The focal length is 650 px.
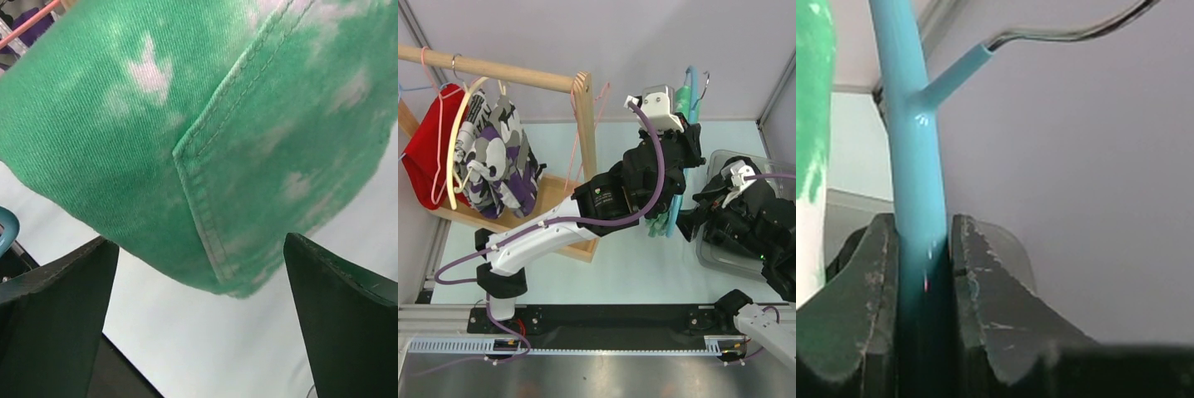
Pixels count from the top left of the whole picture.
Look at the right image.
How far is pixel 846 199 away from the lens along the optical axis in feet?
2.278

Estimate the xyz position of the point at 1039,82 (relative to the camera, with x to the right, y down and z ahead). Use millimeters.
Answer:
(52, -140, 769)

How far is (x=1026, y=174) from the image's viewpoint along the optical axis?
0.793 metres

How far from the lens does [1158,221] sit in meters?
0.661

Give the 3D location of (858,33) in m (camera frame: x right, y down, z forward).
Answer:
(-0.188, -0.226, 0.858)

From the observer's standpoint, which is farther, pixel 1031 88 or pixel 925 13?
pixel 925 13

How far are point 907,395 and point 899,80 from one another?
6.3 cm

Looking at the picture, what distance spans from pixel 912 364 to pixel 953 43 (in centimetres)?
80.9

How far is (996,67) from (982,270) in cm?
73.7

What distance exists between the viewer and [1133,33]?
2.202 ft

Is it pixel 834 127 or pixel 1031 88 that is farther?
pixel 834 127

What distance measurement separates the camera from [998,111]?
0.825 meters

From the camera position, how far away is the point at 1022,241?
0.803m

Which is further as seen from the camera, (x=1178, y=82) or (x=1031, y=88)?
(x=1031, y=88)

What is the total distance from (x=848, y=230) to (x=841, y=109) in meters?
0.274

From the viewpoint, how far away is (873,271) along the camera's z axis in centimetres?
10.7

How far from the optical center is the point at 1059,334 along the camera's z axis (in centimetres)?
8.5
